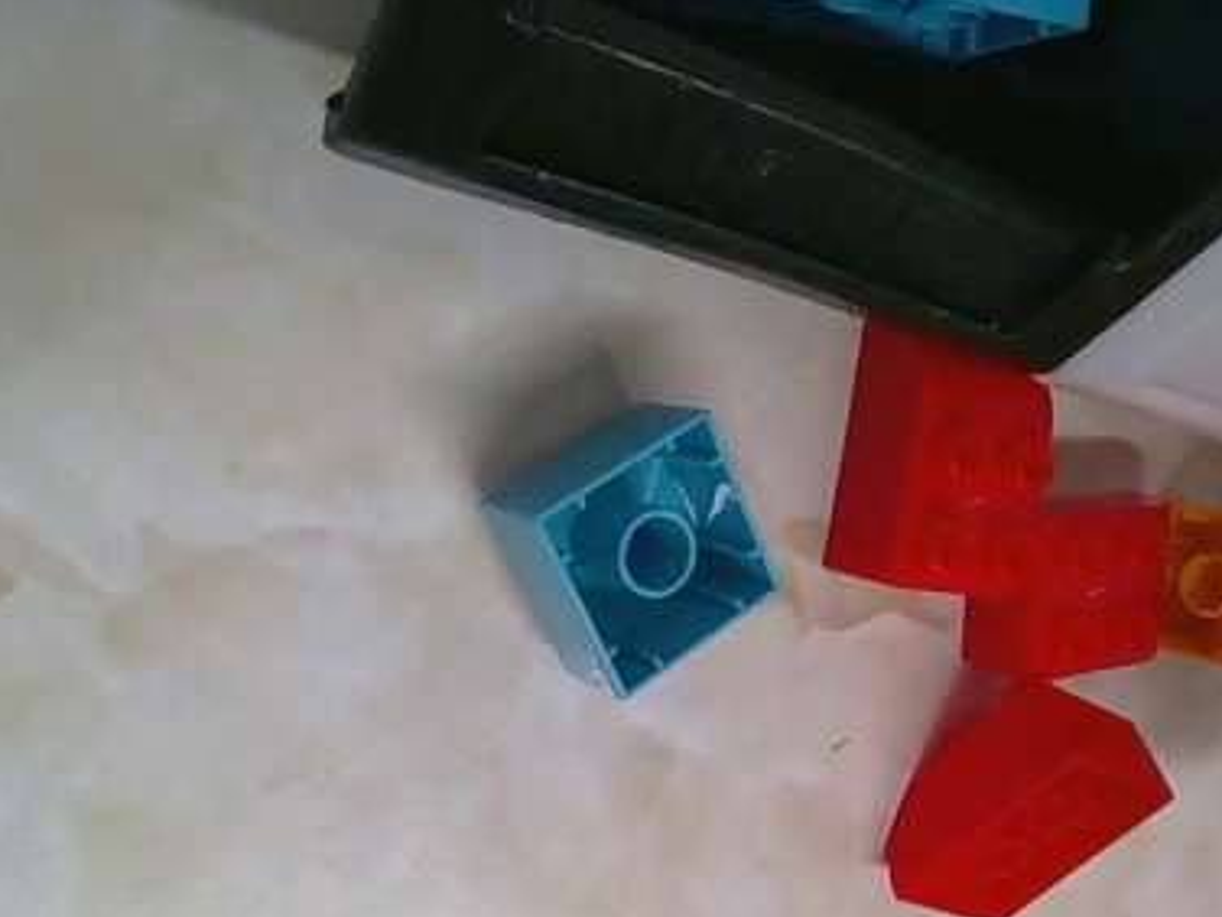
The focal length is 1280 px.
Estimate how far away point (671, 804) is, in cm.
22.5
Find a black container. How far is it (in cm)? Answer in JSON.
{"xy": [999, 203], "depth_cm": 18.0}
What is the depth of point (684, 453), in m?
0.19
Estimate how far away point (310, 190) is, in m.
0.17
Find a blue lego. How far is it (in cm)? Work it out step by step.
Location: (632, 544)
Edge pixels: (579, 439), (696, 649)
Span in the image = √((696 - 579)² + (649 - 439)²) = 240 px
True span ≈ 3.6 cm
Depth = focal length · true span / span in the image = 1280 · 3.6 / 240 = 19.2 cm
